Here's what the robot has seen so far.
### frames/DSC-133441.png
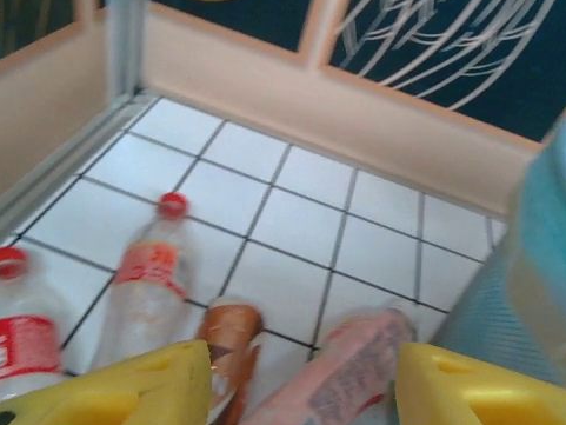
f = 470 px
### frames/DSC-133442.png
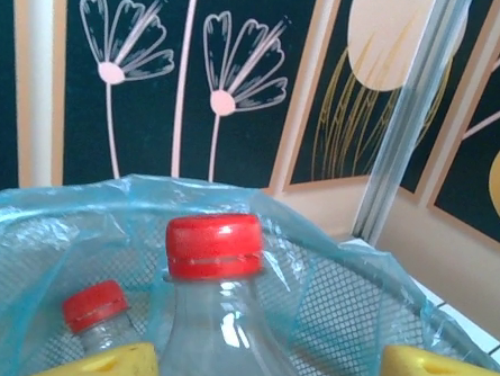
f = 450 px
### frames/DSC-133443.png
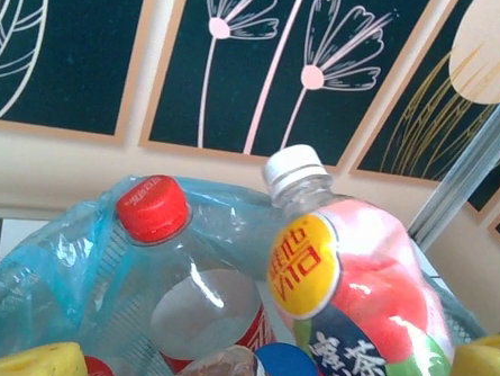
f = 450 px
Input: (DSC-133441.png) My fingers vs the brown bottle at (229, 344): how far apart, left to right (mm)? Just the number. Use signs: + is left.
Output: 53
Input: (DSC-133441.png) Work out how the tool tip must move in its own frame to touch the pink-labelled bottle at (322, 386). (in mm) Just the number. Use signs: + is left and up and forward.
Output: [-17, -208, 176]
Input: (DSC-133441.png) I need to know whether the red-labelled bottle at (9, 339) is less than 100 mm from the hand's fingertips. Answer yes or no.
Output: no
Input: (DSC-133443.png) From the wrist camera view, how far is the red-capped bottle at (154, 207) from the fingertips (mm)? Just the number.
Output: 121
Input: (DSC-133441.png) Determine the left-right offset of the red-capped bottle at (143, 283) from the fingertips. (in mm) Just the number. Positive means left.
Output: 126
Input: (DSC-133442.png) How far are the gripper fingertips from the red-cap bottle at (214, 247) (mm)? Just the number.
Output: 39
